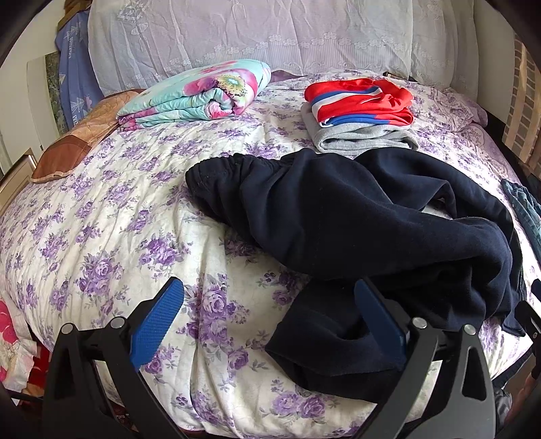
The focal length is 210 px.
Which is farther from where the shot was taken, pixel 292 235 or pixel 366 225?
pixel 292 235

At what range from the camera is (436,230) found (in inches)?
4.18

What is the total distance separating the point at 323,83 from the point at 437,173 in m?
0.330

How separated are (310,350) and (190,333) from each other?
9.9 cm

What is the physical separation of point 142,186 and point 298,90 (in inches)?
24.42

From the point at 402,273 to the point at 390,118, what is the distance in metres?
0.339

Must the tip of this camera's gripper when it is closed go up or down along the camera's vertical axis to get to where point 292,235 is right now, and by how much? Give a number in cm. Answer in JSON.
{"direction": "up", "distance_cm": 2.4}

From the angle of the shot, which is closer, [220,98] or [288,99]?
[220,98]

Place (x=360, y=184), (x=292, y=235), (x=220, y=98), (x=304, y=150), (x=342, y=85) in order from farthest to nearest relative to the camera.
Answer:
1. (x=220, y=98)
2. (x=342, y=85)
3. (x=304, y=150)
4. (x=360, y=184)
5. (x=292, y=235)

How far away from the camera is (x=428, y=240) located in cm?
10.6

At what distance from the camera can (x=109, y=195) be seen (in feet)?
0.909

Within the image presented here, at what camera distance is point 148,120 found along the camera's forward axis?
48.0 centimetres

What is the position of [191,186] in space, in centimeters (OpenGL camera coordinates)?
(-8.7, 4.0, -22.1)

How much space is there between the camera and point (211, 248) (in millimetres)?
195

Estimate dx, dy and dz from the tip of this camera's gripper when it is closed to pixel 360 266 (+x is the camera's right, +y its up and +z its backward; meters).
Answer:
(0.064, 0.004, -0.002)

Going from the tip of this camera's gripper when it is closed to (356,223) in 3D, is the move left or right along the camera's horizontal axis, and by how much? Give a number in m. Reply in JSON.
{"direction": "right", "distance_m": 0.063}

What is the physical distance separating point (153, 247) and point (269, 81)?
793mm

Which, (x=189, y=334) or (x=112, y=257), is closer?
(x=189, y=334)

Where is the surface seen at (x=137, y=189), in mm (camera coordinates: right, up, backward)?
(-212, 52, -284)

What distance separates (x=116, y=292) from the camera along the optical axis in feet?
0.519

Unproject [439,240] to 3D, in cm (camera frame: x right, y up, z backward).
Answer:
(11.1, -1.2, -10.2)

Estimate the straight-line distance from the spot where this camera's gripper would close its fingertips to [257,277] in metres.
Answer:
0.061

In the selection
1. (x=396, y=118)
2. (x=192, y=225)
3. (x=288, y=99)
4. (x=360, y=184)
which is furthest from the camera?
(x=288, y=99)

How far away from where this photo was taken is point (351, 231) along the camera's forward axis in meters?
0.141

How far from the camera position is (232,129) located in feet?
1.284

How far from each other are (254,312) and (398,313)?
0.402 feet

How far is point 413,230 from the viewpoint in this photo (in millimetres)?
114
